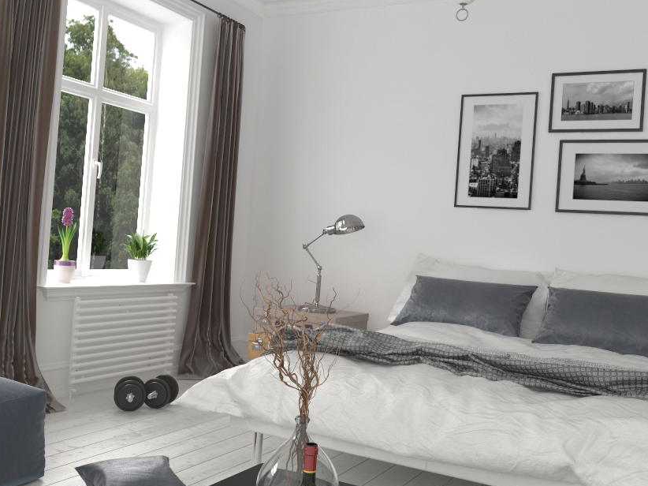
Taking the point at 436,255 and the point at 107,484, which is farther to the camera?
the point at 436,255

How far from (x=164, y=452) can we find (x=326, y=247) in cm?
248

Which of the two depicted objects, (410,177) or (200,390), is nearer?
(200,390)

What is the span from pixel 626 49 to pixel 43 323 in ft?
13.2

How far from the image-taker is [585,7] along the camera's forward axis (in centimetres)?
461

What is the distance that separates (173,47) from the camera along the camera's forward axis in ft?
17.3

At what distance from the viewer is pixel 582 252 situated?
180 inches

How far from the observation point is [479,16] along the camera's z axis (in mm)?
4962

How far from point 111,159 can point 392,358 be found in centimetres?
281

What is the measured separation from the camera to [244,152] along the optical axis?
5.78 metres

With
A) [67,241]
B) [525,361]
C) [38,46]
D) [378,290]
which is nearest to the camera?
[525,361]

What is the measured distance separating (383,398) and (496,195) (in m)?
2.50

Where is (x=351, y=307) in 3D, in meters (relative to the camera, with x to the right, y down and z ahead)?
(0.21, 0.49, 5.39)

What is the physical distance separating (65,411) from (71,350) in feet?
1.34

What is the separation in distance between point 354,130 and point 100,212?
6.49 feet

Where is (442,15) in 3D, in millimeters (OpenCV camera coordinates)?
(874, -1675, 5099)

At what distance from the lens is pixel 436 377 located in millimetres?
2887

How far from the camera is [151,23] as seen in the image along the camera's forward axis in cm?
522

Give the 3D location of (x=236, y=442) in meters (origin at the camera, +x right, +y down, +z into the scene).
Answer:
(-0.44, 1.01, 3.60)

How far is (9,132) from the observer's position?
12.5 ft

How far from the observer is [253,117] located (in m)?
5.86

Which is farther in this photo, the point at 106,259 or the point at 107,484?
the point at 106,259

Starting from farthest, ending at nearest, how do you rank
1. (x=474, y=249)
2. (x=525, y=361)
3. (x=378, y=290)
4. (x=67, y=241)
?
(x=378, y=290) > (x=474, y=249) > (x=67, y=241) > (x=525, y=361)
